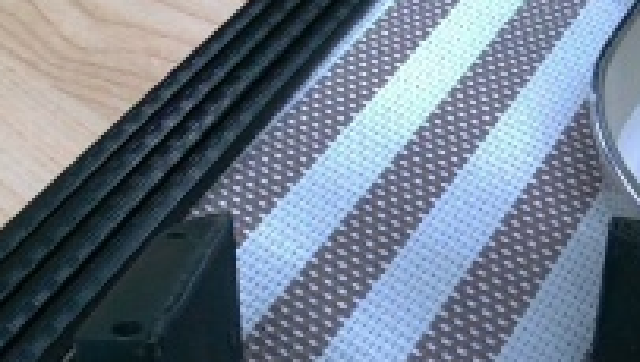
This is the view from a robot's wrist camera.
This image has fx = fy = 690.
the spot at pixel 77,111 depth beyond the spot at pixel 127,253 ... 2 centimetres
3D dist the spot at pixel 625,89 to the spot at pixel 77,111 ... 10 centimetres
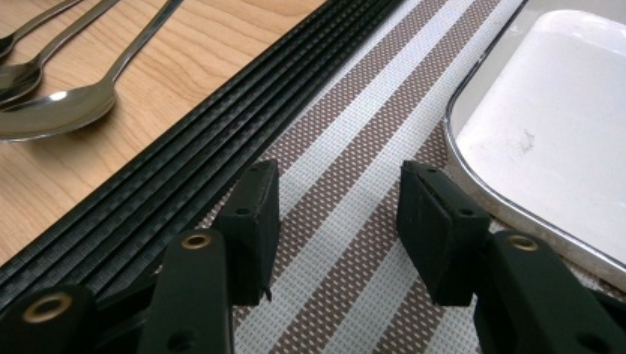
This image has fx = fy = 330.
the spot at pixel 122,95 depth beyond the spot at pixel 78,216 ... 3 centimetres
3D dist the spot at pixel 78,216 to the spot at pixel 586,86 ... 21 centimetres
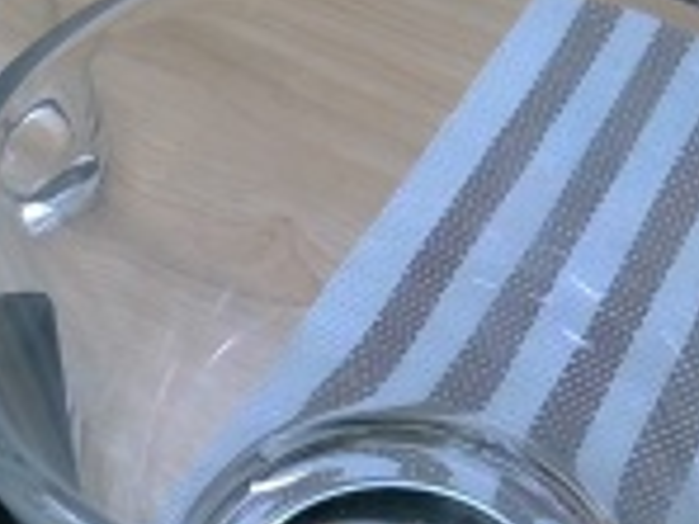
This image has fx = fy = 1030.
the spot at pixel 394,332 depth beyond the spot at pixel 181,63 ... 2 centimetres
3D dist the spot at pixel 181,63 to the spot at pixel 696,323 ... 5 centimetres
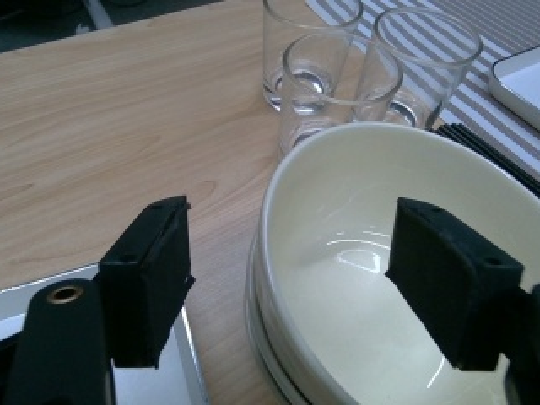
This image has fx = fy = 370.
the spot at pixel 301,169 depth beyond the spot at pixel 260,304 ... 2 centimetres
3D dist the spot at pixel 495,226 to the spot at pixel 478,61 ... 31 centimetres
